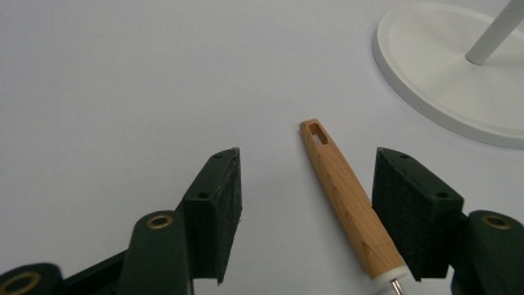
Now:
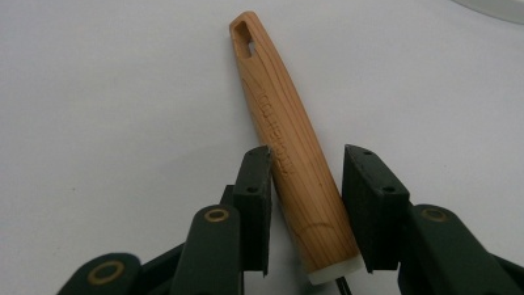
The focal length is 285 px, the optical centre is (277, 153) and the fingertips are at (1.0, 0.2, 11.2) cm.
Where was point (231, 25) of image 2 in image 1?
[303, 124]
